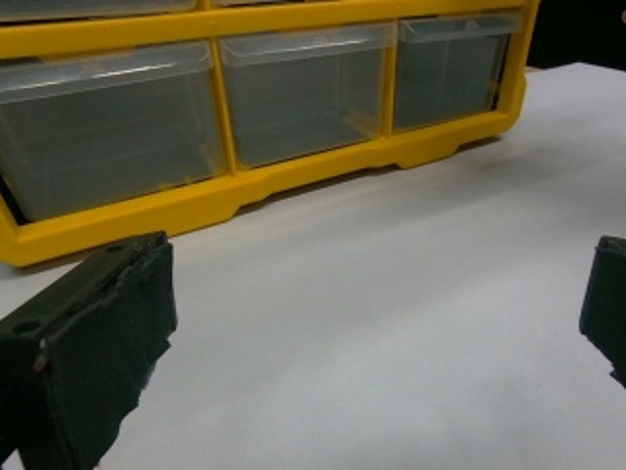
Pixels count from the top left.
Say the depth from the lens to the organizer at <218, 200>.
0.27 m
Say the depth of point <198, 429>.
0.16 m
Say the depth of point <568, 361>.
0.17 m
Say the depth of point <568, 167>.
0.32 m
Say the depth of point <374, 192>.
0.30 m
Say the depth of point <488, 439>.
0.15 m
